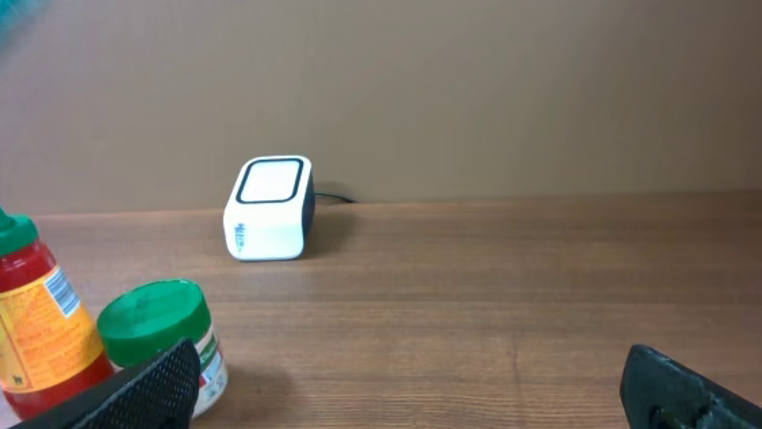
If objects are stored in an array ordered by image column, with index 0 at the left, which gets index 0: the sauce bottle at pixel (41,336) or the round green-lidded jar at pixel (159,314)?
the sauce bottle
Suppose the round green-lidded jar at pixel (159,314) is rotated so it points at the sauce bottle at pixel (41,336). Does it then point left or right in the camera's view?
left
